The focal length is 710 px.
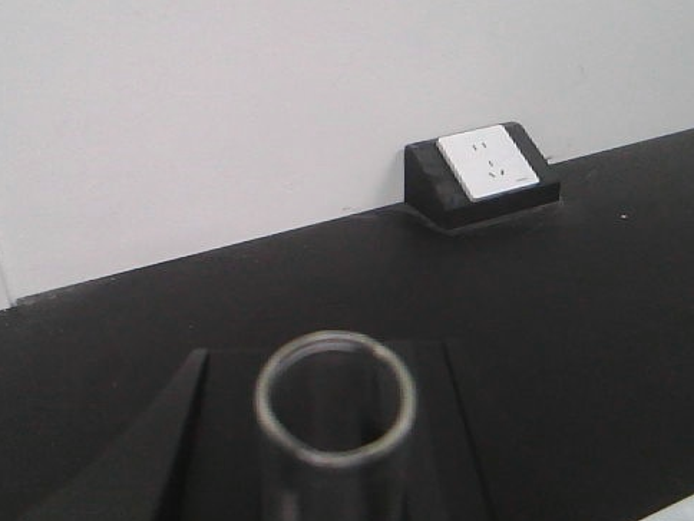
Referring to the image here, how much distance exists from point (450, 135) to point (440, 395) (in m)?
0.702

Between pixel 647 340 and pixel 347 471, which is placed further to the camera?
pixel 647 340

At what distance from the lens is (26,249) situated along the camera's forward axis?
2.114 feet

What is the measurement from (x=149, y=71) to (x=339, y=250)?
0.249m

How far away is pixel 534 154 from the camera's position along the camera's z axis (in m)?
0.789

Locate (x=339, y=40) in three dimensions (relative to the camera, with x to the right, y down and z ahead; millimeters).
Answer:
(-8, -218, 693)

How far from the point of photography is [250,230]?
73.8 cm

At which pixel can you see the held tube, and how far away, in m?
[334,517], 0.080 m

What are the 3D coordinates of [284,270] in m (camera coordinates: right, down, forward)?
(-0.060, 0.010, 0.679)

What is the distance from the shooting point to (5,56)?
57.1 centimetres

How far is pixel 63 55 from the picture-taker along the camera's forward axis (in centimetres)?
59.0

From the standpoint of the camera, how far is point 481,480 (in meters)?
0.090

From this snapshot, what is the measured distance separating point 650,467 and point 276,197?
430 mm

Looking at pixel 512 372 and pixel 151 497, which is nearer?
pixel 151 497

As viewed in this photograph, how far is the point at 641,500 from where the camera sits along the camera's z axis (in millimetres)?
428

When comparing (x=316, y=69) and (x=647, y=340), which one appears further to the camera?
(x=316, y=69)

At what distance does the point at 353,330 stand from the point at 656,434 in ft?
0.761

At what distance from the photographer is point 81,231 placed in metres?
0.659
